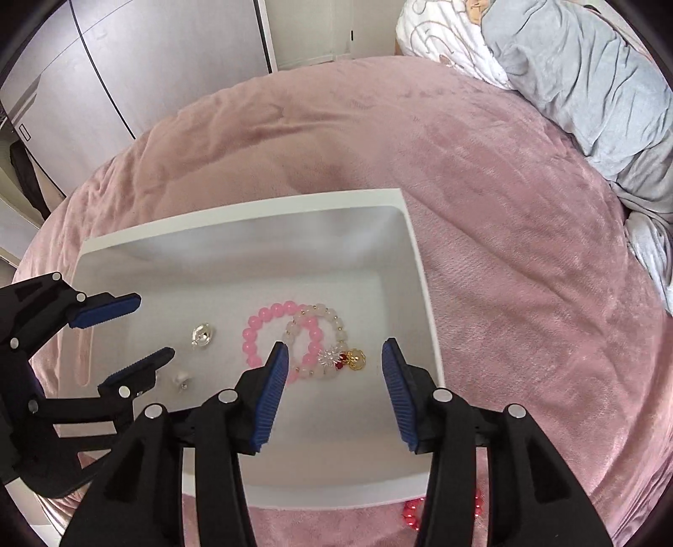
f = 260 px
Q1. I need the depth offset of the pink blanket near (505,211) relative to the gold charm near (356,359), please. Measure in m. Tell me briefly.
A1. 0.063 m farther.

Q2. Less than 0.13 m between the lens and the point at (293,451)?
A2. no

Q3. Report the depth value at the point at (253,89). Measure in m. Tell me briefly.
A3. Close to 0.352 m.

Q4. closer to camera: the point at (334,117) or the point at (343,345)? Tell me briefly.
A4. The point at (343,345) is closer.

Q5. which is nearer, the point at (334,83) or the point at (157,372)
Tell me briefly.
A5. Closer: the point at (157,372)

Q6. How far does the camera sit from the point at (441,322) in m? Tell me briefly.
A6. 0.218 m, roughly.

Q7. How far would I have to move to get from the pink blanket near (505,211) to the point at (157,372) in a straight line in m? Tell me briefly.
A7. Estimated: 0.447 m.

